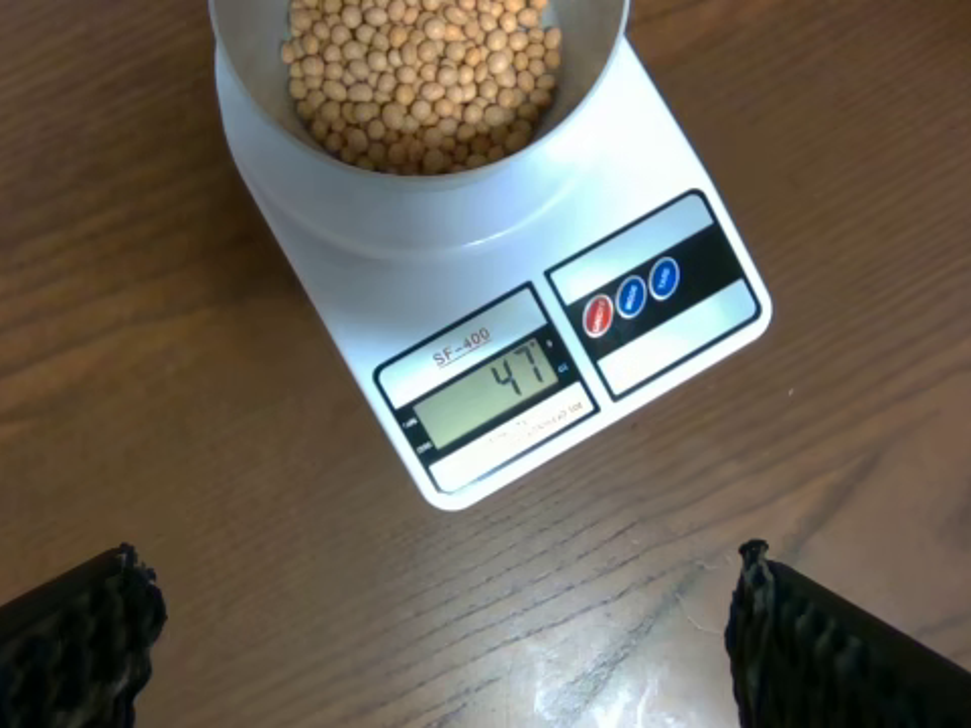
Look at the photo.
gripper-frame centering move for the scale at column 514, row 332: Right: 0.024 metres / down: 0.024 metres.
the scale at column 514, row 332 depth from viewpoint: 0.243 metres.
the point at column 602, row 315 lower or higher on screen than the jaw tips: Higher.
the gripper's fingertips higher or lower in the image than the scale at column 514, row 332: Lower.
